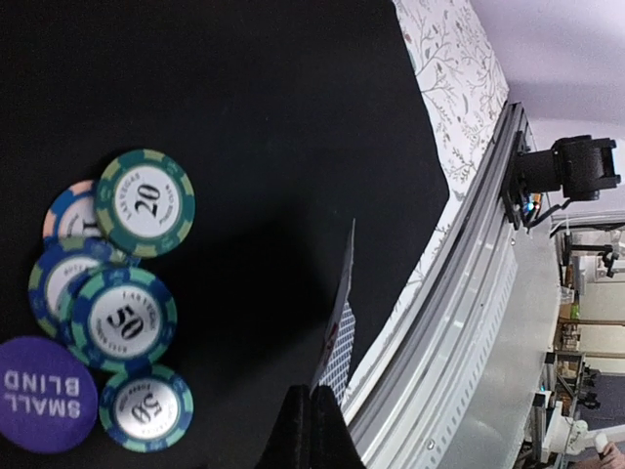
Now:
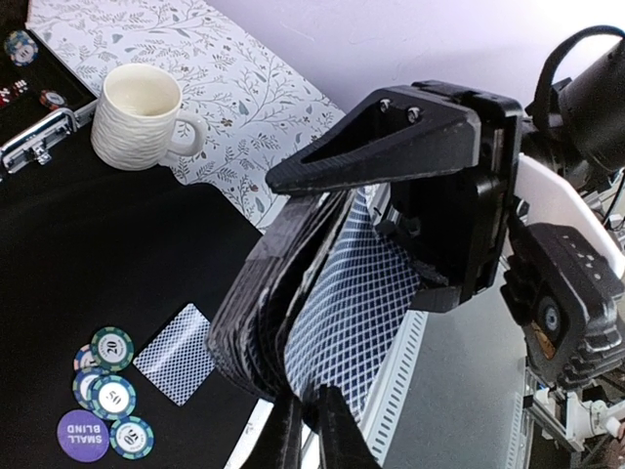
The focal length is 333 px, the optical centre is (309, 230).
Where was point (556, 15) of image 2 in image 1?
out of view
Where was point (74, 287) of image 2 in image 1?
[100, 49]
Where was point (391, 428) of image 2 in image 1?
[465, 405]
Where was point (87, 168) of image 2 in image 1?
out of view
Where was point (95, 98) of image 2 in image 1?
out of view
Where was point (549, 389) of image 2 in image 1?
[550, 393]
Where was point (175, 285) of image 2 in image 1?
[300, 113]
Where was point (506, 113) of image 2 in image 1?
moved
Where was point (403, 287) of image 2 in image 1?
moved
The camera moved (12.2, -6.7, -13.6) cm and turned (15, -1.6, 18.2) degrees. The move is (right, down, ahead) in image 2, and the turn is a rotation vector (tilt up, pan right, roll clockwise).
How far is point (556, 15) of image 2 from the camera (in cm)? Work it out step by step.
Same point in image 1: out of view, so can't triangulate
Depth: about 40.9 cm
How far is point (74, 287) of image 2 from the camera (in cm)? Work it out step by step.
Same point in image 1: (100, 49)
Lens distortion: too large to triangulate
Depth: about 25.1 cm
